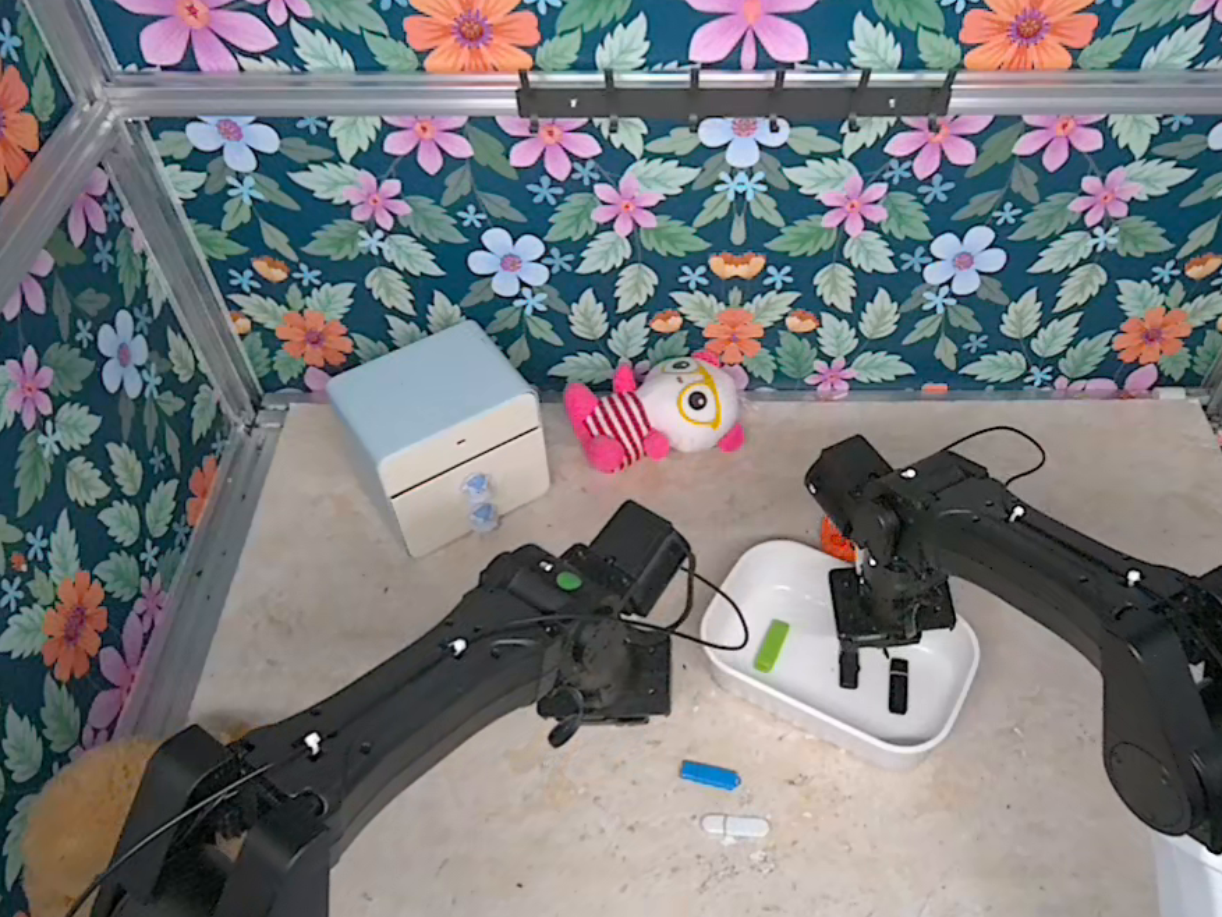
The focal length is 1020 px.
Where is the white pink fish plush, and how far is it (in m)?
(663, 409), 1.119 m
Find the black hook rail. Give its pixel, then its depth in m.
(694, 102), 0.941 m
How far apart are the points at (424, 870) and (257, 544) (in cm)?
41.5
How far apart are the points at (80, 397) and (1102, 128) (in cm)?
101.6
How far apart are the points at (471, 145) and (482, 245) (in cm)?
12.0
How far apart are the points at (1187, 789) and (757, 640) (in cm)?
51.0
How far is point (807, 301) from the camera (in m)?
1.163
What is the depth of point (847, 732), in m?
0.891
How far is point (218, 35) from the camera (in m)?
0.926
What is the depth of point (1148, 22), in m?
0.920
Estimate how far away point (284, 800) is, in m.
0.456
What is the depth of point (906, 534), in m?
0.726
